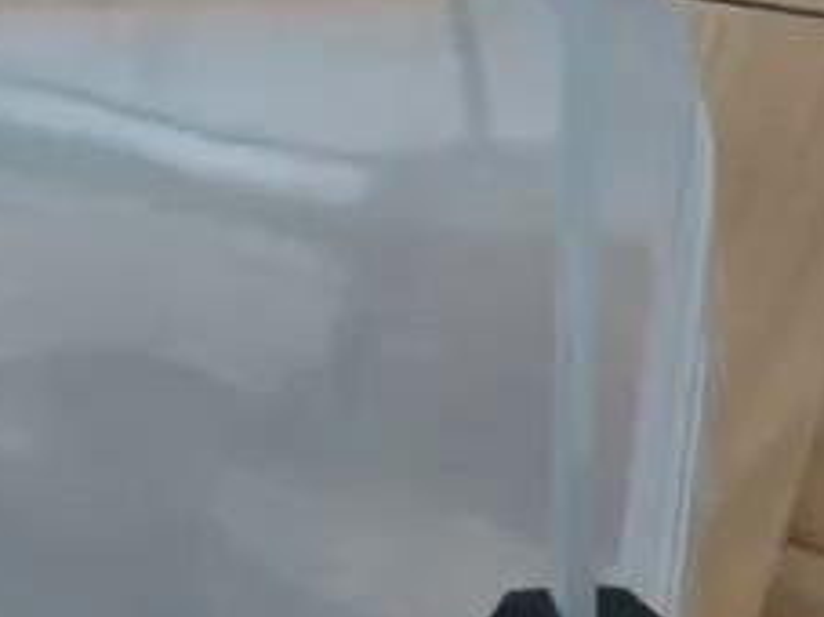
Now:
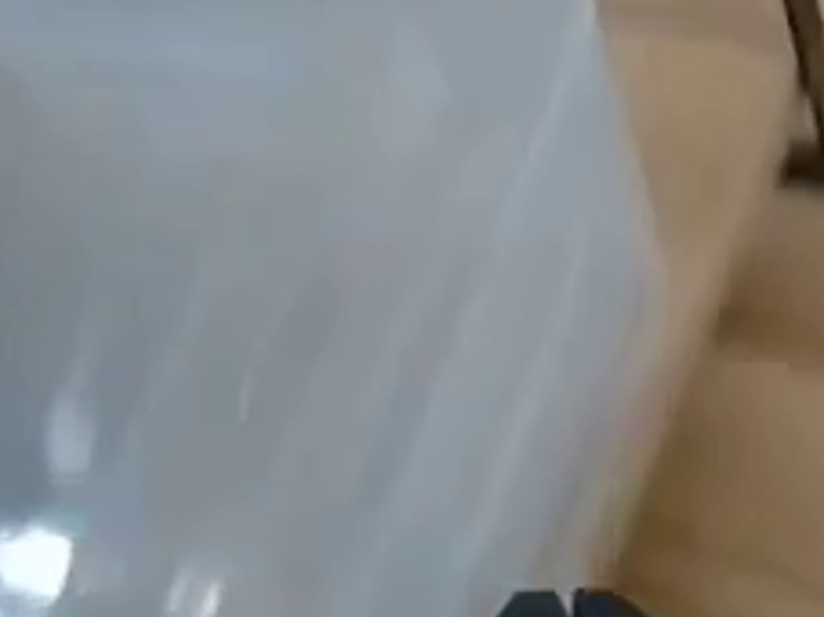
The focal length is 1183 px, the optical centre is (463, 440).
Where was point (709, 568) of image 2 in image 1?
[818, 570]
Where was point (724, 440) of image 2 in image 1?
[819, 438]
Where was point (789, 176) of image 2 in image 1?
out of view
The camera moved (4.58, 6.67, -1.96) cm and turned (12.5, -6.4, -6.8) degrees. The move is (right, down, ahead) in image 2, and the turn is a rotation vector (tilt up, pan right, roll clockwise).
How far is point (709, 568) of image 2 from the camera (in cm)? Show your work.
Same point in image 1: (818, 570)
Lens distortion: small
With the camera's turn undone = (818, 570) rotated by (-12.5, 6.4, 6.8) degrees = (956, 908)
Parallax in y = 908 - 568 = 340 px
Pixels from centre = 908 - 440 = 468 px
Depth = (focal length * move down - pixels from centre * move ahead) / parallax = (1183 * 6.67 - 468 * (-1.96)) / 340 = (7890.61 - (-917.28)) / 340 = 8807.89 / 340 = 25.9 cm
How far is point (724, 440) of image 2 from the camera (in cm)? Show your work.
Same point in image 1: (819, 438)
Lens distortion: small
With the camera's turn undone = (819, 438) rotated by (-12.5, 6.4, 6.8) degrees = (963, 759)
Parallax in y = 759 - 440 = 319 px
Pixels from centre = 759 - 440 = 319 px
Depth = (focal length * move down - pixels from centre * move ahead) / parallax = (1183 * 6.67 - 319 * (-1.96)) / 319 = (7890.61 - (-625.24)) / 319 = 8515.85 / 319 = 26.7 cm
